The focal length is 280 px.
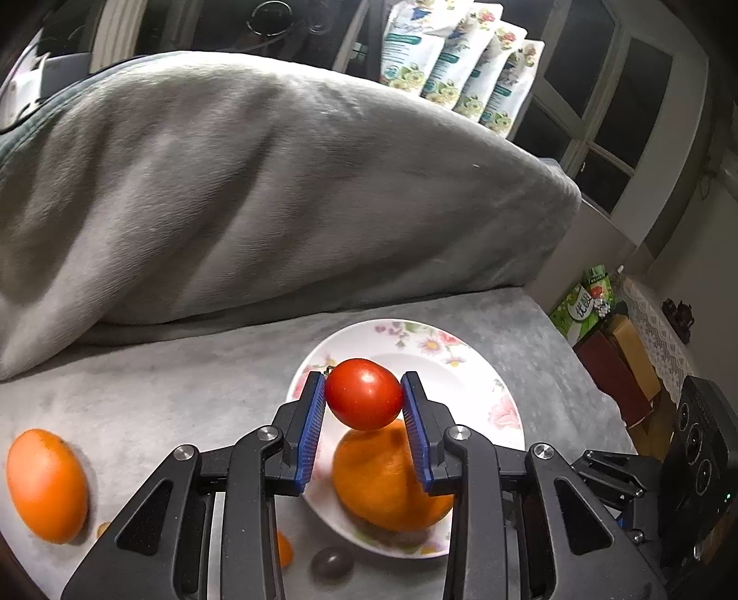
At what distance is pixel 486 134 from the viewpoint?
0.19 m

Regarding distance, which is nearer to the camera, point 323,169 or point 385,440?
point 385,440

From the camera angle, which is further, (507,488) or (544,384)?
(544,384)

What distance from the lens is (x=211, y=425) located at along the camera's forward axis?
0.16 metres

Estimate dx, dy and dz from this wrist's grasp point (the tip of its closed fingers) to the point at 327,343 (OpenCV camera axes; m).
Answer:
(-0.025, -0.009, 0.067)

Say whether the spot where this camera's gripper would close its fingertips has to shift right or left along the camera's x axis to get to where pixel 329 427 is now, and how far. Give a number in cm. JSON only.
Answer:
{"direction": "left", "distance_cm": 2.2}

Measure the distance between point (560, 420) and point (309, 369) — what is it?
10.59 inches

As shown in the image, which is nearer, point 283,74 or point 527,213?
point 283,74

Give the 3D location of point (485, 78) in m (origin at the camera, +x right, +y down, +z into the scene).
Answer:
(0.184, -0.346, 0.295)

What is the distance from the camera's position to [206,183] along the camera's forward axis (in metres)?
0.12

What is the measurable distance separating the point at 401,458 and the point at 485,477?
0.06 meters

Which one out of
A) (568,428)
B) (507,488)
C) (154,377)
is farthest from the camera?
(568,428)

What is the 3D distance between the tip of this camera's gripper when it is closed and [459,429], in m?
0.06

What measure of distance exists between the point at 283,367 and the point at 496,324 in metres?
0.25

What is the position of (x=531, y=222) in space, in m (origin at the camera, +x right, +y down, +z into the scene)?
(0.207, -0.104, 0.296)

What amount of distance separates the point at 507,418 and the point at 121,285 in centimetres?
29.6

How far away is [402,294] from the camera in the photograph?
11.60 inches

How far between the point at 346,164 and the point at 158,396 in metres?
0.20

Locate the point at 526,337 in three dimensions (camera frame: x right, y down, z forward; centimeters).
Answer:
(21.0, 3.9, 32.2)

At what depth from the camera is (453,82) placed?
295 mm

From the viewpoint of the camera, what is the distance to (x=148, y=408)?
0.476 feet

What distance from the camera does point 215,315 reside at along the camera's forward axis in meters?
0.21

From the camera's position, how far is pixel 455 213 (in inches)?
9.27

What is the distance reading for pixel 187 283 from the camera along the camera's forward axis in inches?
6.49

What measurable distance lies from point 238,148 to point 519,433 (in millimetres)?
271

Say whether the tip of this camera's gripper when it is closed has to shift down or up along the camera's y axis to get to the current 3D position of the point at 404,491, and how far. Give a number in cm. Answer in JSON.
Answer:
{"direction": "down", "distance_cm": 4.7}

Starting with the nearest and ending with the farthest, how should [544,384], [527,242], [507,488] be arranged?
1. [507,488]
2. [544,384]
3. [527,242]
